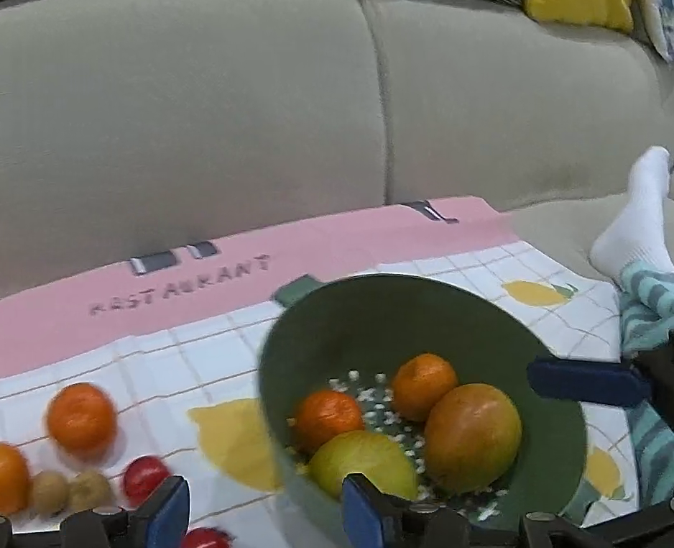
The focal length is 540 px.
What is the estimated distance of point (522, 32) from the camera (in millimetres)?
705

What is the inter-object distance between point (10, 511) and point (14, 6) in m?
0.455

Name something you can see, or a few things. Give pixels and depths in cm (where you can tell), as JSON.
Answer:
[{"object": "round dark-green colander bowl", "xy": [413, 318], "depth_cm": 37.3}, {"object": "bigger mandarin", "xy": [80, 421], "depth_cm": 28.3}, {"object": "small red round fruit", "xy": [147, 480]}, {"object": "large orange-red mango-like fruit", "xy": [474, 437], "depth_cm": 30.4}, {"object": "yellow-green pear-like fruit", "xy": [363, 466]}]

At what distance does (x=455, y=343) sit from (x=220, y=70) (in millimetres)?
346

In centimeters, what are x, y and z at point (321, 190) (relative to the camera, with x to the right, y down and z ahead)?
(-1.6, -9.2, 59.1)

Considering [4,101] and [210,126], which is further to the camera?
[210,126]

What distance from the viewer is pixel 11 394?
1.086 ft

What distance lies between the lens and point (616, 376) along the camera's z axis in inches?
6.87

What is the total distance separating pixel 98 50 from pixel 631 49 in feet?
3.023

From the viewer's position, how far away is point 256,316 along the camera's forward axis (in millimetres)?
436

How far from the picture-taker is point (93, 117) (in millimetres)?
449

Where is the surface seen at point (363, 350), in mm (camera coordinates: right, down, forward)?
(19, 54, 377)

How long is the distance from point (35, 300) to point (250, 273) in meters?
0.197

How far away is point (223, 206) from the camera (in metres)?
0.535

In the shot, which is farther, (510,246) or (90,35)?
(510,246)

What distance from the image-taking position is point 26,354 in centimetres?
36.6

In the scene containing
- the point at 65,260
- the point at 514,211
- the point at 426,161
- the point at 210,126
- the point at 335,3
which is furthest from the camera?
the point at 514,211

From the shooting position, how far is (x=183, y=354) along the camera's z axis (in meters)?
0.388
